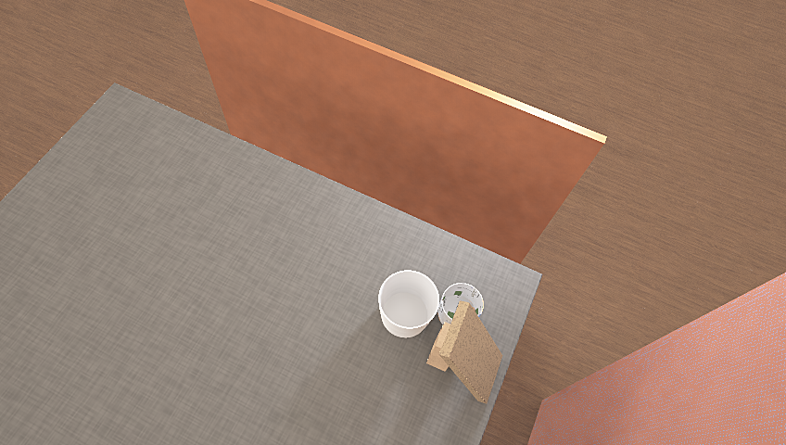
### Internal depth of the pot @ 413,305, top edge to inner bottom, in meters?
0.092

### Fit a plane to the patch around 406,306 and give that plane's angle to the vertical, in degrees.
90

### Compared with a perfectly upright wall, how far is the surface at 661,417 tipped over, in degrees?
0

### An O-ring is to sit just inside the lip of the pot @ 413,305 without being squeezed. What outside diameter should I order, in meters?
0.107

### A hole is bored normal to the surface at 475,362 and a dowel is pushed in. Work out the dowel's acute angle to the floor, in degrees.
29

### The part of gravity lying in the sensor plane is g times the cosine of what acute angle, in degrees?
63

